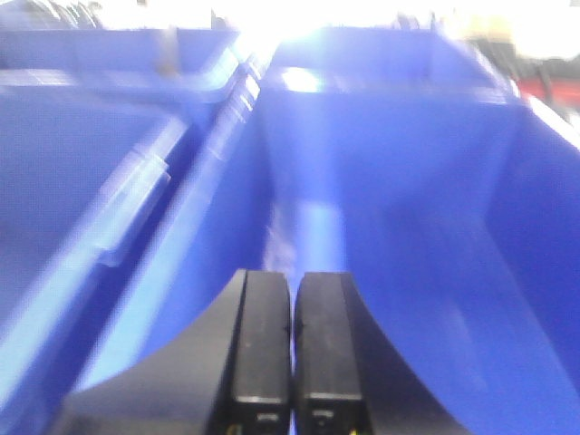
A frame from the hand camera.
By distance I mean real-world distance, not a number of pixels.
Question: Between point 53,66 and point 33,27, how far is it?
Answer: 0.067 m

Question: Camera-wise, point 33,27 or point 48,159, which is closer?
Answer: point 48,159

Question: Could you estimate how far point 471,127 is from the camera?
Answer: 0.556 m

